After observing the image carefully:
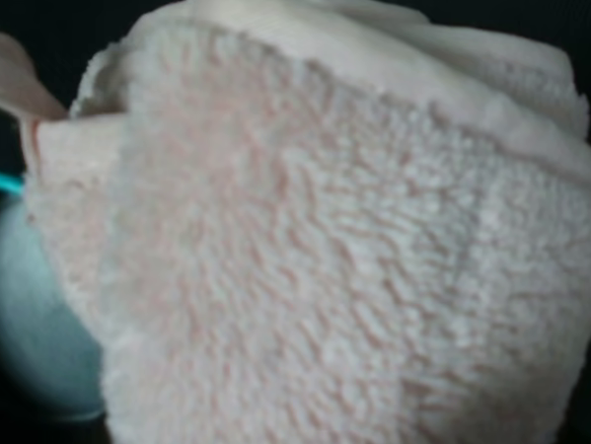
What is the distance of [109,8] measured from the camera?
0.228m

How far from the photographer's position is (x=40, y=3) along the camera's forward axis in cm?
23.1

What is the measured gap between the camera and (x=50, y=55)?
0.232 meters

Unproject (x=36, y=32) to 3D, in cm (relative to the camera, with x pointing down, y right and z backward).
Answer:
(-7.3, -9.9, -23.2)

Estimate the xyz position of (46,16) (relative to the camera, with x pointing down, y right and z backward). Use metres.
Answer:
(-0.079, -0.095, -0.231)

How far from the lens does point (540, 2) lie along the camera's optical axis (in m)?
0.215

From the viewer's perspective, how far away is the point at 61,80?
0.232 meters

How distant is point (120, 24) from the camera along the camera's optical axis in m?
0.228

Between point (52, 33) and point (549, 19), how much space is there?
18.3 cm

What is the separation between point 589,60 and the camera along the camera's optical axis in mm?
216

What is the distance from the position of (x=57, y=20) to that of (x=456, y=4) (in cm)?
14.9

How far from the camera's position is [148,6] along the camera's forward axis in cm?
22.5

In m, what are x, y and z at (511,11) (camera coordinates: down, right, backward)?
(-0.075, 0.077, -0.215)

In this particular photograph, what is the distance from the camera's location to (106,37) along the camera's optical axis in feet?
0.753
